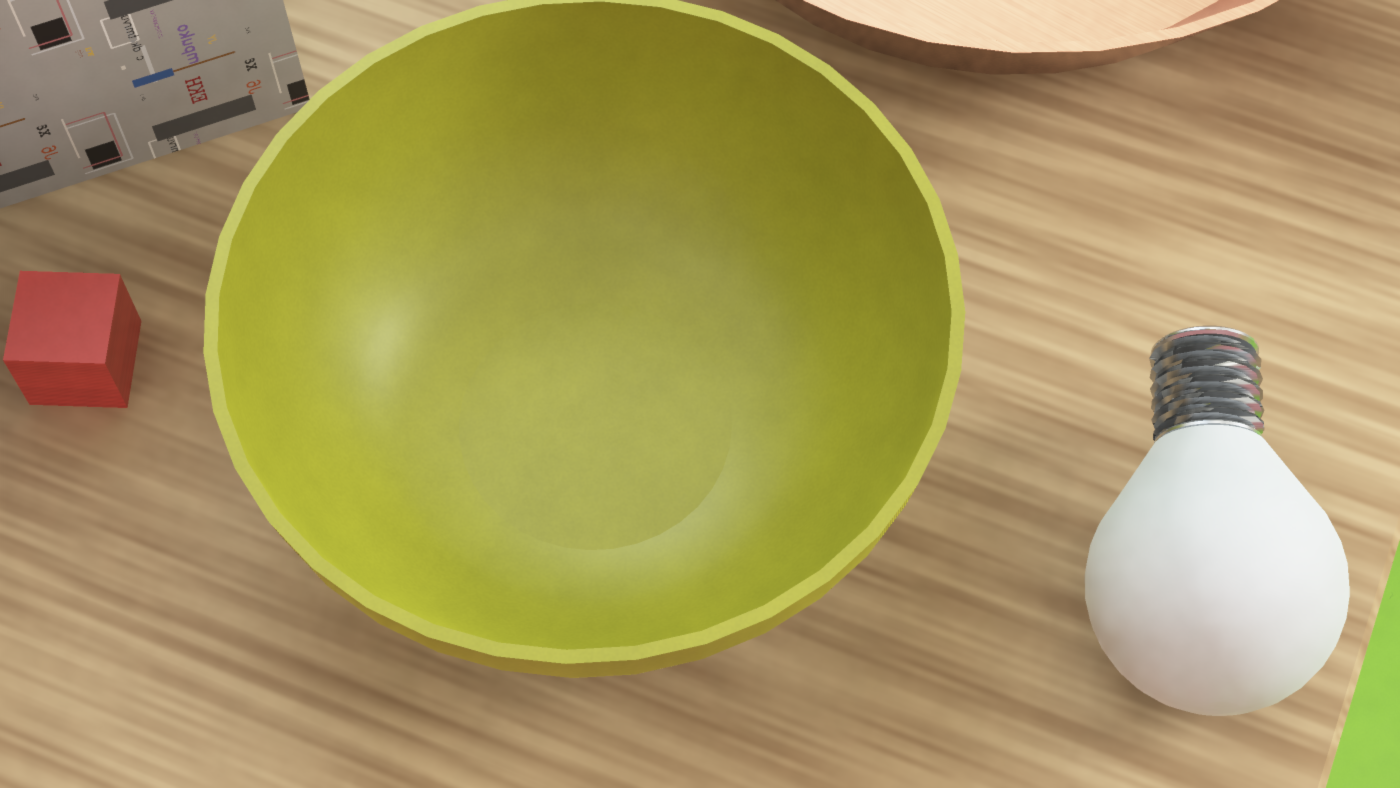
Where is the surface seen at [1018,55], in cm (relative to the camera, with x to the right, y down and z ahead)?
(7.8, -8.3, 56.5)

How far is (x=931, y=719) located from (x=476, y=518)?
4.61 inches

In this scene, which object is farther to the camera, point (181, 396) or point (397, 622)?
point (181, 396)

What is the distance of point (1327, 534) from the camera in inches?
19.64

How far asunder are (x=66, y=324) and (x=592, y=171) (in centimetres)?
13.2

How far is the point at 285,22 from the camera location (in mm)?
568

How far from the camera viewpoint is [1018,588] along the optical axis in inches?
21.45

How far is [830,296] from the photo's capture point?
1.820 feet

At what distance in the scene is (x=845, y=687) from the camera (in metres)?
0.534

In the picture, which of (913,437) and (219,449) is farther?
(219,449)

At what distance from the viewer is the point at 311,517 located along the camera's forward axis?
1.681ft

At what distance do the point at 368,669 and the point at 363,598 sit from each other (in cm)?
6.7

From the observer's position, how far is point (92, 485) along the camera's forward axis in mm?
556

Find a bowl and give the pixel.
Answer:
[584, 333]

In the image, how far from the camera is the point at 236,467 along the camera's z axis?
48.6 cm

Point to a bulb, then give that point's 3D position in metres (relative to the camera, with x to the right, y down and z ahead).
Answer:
[1214,545], at (0.109, 0.032, 0.488)

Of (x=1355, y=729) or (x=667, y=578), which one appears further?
(x=1355, y=729)

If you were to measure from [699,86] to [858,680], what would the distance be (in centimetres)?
14.7

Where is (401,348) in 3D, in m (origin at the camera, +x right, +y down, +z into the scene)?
(-0.073, -0.011, 0.561)
